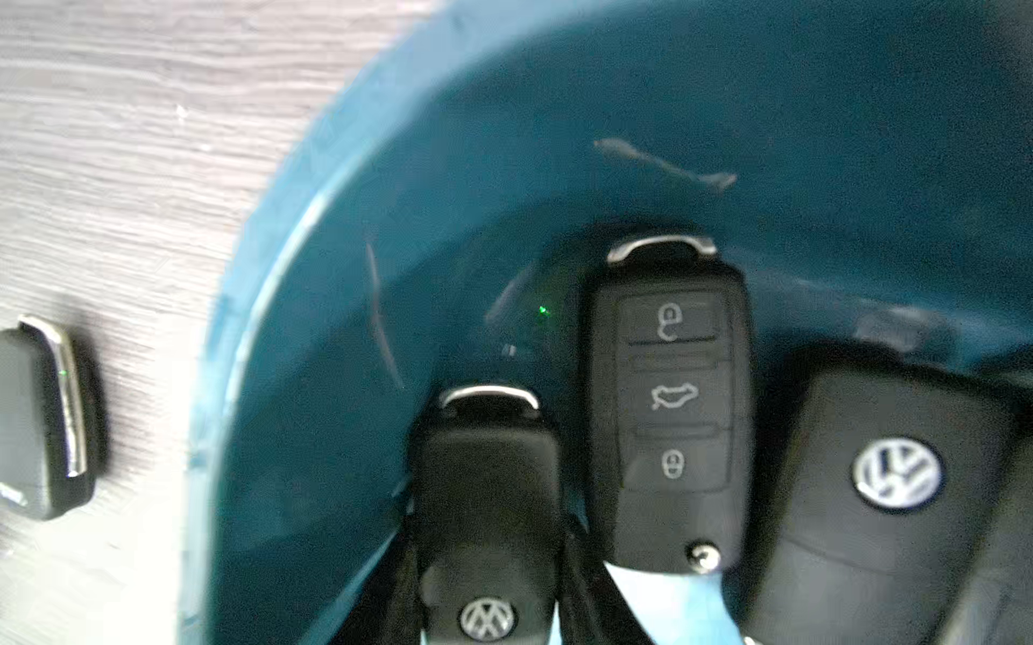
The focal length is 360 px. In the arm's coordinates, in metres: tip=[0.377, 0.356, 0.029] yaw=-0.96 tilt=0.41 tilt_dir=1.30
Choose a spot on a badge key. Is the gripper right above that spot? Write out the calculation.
Badge key: pixel (894, 491)
Going straight down, the gripper lands at: (504, 530)
Error right in the image: about 0.072 m
Error up in the image: about 0.030 m
Image right, in the arm's axes = (cos(yaw), sin(yaw)) = (cos(-0.96), sin(-0.96)) = (0.574, -0.819)
Image up, in the arm's axes = (-sin(yaw), cos(yaw)) = (0.819, 0.574)
Move = error right * image right + error up * image up = 0.072 * (0.574, -0.819) + 0.030 * (0.819, 0.574) = (0.066, -0.042) m
Target = tip + move = (0.377, 0.356) + (0.066, -0.042) = (0.443, 0.314) m
Length of the move = sqrt(0.066^2 + (-0.042)^2) = 0.078 m
Lined up (within 0.02 m)? 0.078 >= 0.02, so no
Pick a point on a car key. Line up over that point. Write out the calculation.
Car key: pixel (490, 502)
Going straight down, the gripper lands at: (504, 530)
Error right in the image: about 0.002 m
Error up in the image: about 0.020 m
Image right, in the arm's axes = (cos(yaw), sin(yaw)) = (cos(-0.96), sin(-0.96)) = (0.574, -0.819)
Image up, in the arm's axes = (-sin(yaw), cos(yaw)) = (0.819, 0.574)
Move = error right * image right + error up * image up = 0.002 * (0.574, -0.819) + 0.020 * (0.819, 0.574) = (0.018, 0.010) m
Target = tip + move = (0.377, 0.356) + (0.018, 0.010) = (0.395, 0.366) m
Length of the move = sqrt(0.018^2 + 0.010^2) = 0.021 m
Already lined up (within 0.02 m)? 0.021 >= 0.02, so no
